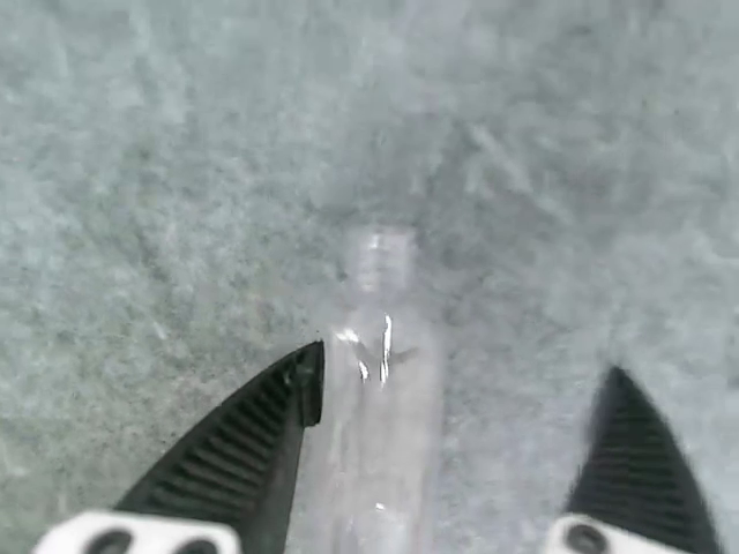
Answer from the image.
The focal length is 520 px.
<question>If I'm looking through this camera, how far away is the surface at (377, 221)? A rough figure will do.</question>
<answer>about 18 cm</answer>
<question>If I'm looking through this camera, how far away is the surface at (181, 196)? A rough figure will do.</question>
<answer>about 16 cm</answer>
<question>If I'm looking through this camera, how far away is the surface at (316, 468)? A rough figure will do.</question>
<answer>about 19 cm</answer>
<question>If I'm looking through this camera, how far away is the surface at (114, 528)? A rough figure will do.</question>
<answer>about 7 cm</answer>
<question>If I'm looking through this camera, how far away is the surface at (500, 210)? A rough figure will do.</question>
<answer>about 18 cm</answer>
